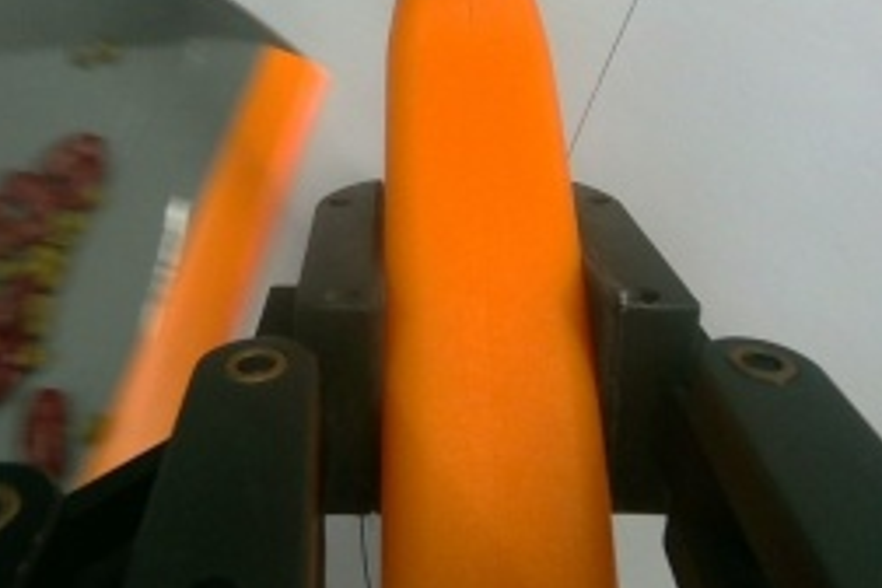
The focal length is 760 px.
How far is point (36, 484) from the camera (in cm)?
6.0
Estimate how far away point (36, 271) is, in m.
0.171
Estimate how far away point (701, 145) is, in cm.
20.4
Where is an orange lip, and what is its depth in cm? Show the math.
Pixel: (215, 239)
Edges: (176, 262), (250, 293)
Size in pixels = sqrt((250 - 176)^2 + (293 - 262)^2) = 80 px
Real size: about 1.8 cm
Distance = focal length * real size / size in pixels = 760 * 1.8 / 80 = 17.1 cm
